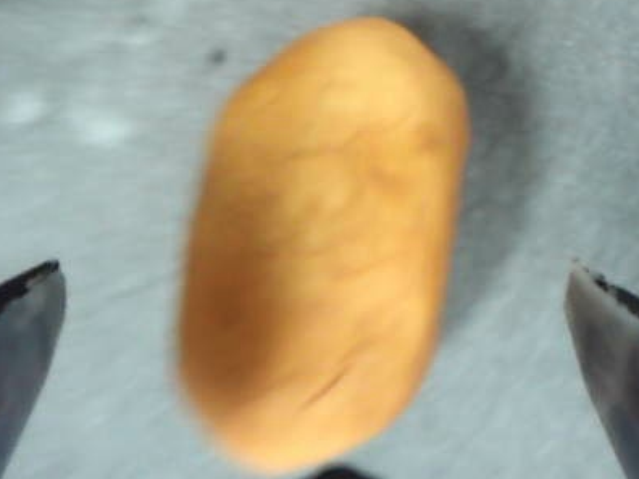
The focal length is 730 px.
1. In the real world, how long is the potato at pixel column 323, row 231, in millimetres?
about 88 millimetres
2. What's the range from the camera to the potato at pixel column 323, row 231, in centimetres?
about 13.2 centimetres
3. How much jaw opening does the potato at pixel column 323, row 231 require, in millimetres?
about 51 millimetres
